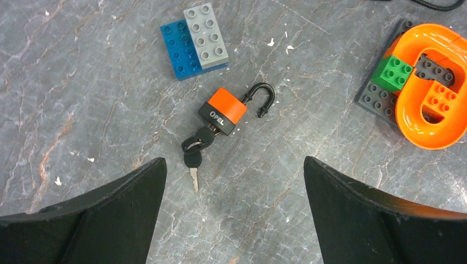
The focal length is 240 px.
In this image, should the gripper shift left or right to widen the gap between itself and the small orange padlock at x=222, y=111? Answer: Right.
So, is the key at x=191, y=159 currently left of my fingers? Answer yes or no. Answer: Yes.
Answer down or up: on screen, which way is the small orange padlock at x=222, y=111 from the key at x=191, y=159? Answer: Up.
